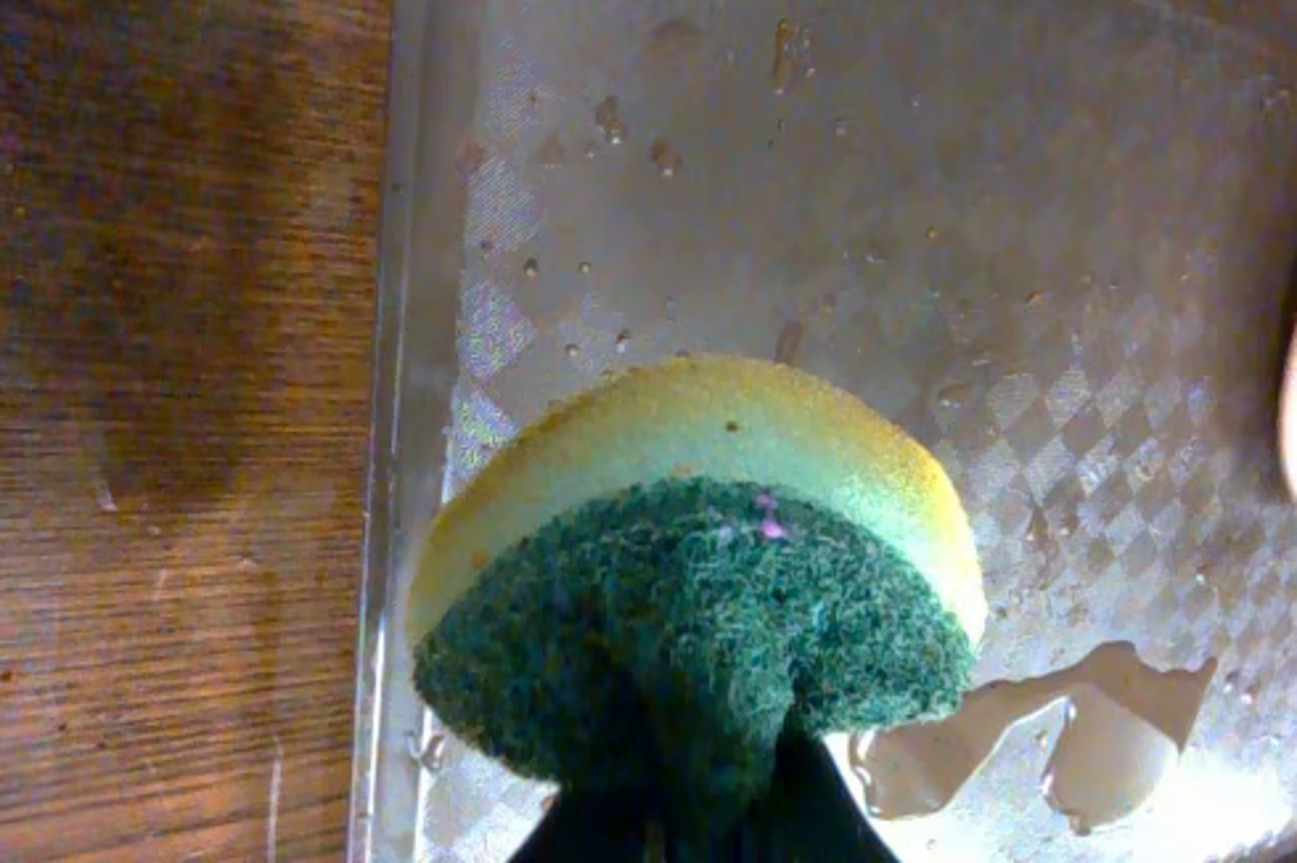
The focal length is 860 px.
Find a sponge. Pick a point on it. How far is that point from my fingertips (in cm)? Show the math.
Where the fingertips would meet: at (704, 692), depth ≈ 9.5 cm
Sponge: at (694, 586), depth ≈ 7.6 cm
Ahead = object depth − fingertip depth = 7.6 − 9.5 = -1.9 cm
Right of the fingertips ≈ -0.1 cm
Down from the fingertips ≈ -1.6 cm
Distance = √(ahead² + right² + down²) = √((-1.9)² + (-0.1)² + (-1.6)²) = 2.5 cm
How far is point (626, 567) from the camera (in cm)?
7.7
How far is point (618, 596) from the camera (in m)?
0.077
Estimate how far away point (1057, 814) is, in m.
0.251
